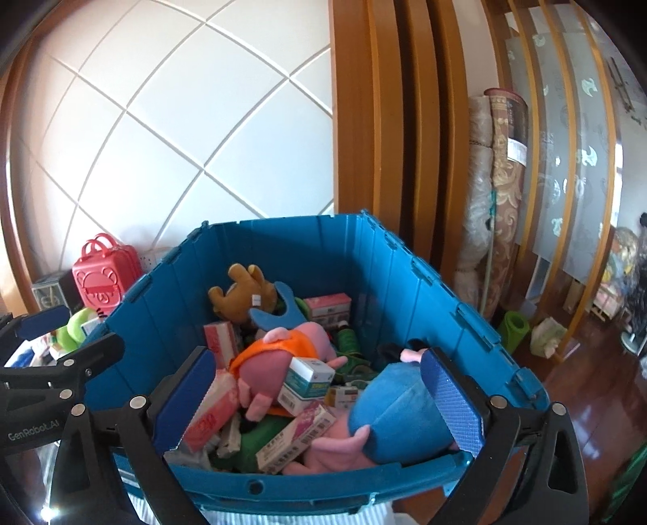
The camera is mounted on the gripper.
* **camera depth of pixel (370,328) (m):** 0.500
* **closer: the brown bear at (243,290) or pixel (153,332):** pixel (153,332)
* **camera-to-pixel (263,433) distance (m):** 0.251
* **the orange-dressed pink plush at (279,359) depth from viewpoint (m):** 0.261
